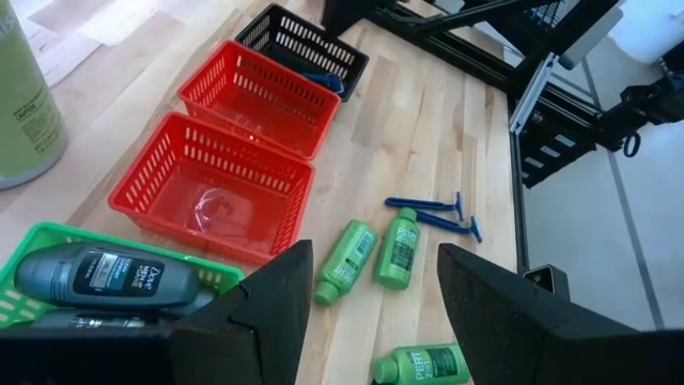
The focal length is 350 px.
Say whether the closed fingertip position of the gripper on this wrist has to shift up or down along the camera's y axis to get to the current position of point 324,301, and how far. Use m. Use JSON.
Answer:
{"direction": "down", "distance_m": 0.083}

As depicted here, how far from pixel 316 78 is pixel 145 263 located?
1.103 ft

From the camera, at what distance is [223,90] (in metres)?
0.43

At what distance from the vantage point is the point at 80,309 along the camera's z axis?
8.94 inches

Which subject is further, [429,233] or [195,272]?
[429,233]

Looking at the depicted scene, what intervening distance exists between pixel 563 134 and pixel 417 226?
49.8cm

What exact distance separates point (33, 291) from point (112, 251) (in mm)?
50

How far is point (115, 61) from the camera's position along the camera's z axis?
0.40 metres

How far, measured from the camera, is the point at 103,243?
250 mm

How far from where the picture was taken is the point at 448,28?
625 mm

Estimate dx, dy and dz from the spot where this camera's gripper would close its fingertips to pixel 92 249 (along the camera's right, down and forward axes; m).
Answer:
(-0.186, 0.019, 0.130)

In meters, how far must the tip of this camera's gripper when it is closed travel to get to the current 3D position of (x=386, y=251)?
0.28

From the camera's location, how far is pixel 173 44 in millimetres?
444

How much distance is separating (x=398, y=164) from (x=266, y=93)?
0.655 feet

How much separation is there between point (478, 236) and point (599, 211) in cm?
226.6

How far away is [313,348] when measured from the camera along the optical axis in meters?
0.33

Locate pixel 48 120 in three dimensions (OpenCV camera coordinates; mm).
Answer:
(-253, -64, 292)

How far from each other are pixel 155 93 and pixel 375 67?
0.34 metres

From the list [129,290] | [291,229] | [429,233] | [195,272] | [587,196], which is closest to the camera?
[129,290]

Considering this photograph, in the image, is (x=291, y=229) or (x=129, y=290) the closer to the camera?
(x=129, y=290)

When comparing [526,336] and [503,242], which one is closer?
[526,336]

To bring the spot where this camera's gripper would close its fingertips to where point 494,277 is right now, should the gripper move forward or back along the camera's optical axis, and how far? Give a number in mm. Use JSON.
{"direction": "back", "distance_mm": 31}

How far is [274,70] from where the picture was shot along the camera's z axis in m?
0.42

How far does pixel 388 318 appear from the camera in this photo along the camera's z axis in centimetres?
36.7

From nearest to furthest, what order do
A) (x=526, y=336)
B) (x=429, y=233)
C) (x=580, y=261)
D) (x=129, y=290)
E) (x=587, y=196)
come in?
(x=526, y=336) < (x=129, y=290) < (x=429, y=233) < (x=580, y=261) < (x=587, y=196)

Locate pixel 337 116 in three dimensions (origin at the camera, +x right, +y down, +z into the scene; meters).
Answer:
(-0.011, -0.112, 0.489)

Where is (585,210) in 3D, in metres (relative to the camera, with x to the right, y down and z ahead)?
(1.505, 0.091, 2.148)
